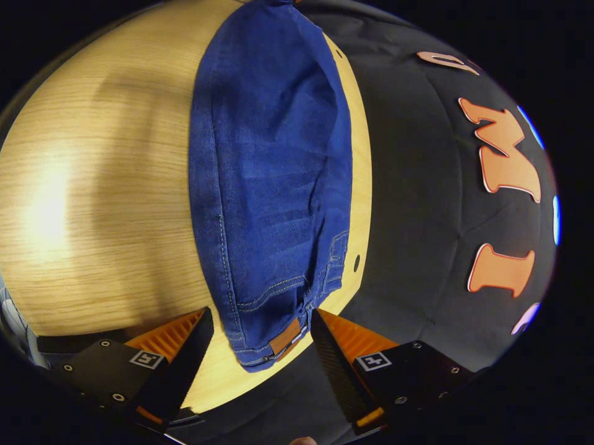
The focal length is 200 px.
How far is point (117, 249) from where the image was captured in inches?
2.71

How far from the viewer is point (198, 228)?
0.362ft

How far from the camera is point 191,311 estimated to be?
0.360 ft

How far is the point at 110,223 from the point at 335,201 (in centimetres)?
25.2

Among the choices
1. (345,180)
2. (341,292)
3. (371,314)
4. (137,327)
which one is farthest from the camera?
(371,314)

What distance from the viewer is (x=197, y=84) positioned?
89 millimetres

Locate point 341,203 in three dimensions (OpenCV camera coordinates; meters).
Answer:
(0.068, -0.033, 0.295)

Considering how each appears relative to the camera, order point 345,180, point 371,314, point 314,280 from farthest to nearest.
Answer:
1. point 371,314
2. point 345,180
3. point 314,280

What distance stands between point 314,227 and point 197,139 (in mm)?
152

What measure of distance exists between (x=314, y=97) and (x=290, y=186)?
4.98 inches

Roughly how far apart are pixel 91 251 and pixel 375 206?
2.134ft

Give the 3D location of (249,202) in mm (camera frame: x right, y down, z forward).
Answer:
(-33, -16, 136)

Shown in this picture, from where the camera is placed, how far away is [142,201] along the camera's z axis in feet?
0.264

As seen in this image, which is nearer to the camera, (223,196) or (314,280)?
(223,196)

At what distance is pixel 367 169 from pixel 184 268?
54.2 centimetres

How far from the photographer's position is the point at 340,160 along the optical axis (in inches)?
11.03

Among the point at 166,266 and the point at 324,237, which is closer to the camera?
the point at 166,266

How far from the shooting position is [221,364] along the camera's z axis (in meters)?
0.135

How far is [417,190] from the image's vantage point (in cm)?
50.9

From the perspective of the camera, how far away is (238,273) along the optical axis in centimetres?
12.9

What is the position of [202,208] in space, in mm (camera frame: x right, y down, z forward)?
(-56, -10, 109)

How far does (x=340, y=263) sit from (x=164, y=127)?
0.318 metres

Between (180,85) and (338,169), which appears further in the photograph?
(338,169)
